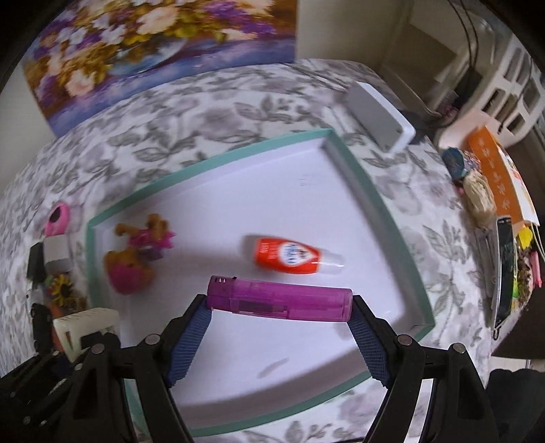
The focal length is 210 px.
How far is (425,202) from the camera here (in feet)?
0.70

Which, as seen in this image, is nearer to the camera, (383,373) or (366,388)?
(383,373)

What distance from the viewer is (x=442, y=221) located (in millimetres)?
206

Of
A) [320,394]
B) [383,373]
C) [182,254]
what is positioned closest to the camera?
[383,373]

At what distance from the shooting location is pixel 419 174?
22.6 centimetres

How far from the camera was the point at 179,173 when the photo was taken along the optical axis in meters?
0.18

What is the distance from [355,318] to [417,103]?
1.487 ft

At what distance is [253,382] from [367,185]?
0.21 m

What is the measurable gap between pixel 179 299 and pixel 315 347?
12.5 cm

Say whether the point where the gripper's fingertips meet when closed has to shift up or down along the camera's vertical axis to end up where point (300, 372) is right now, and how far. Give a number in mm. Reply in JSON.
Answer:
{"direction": "down", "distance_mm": 77}

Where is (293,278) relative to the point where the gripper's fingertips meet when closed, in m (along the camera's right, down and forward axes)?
(0.014, -0.003, 0.049)

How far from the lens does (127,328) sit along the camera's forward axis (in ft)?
0.51

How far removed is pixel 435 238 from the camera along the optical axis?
0.20 metres

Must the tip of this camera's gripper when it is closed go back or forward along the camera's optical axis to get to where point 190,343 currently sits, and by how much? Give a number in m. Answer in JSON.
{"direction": "back", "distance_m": 0.047}

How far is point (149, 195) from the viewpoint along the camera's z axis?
0.18 m

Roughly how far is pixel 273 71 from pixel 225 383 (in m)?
0.44

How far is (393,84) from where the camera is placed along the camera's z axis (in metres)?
0.34

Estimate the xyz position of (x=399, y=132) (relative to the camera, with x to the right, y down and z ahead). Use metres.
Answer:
(0.149, -0.130, 0.197)

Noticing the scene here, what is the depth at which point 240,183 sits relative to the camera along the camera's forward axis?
204 millimetres

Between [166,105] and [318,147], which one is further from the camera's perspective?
[166,105]

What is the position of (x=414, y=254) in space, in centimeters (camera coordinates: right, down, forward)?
(14.9, 1.6, 19.1)

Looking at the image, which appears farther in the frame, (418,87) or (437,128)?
(418,87)

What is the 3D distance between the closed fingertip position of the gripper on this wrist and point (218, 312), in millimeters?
67

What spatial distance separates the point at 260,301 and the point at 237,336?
79mm

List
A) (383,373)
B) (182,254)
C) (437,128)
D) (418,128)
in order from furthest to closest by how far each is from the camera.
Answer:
(437,128)
(418,128)
(182,254)
(383,373)

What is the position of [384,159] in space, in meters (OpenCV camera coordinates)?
(0.139, -0.103, 0.229)

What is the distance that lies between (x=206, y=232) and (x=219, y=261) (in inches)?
1.18
